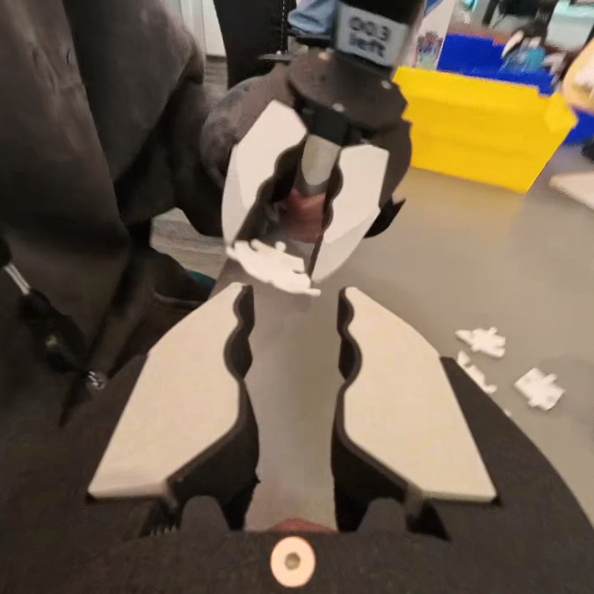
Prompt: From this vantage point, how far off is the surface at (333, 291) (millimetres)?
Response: 338 mm

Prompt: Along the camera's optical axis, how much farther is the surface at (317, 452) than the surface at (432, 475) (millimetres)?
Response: 153 mm

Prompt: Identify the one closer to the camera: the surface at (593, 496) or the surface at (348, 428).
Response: the surface at (348, 428)

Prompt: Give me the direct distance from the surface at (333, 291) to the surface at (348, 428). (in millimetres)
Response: 270 mm

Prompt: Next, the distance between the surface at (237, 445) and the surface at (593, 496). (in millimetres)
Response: 259 mm

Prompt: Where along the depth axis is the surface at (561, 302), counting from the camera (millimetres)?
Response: 356 mm

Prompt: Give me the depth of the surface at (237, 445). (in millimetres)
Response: 69 mm

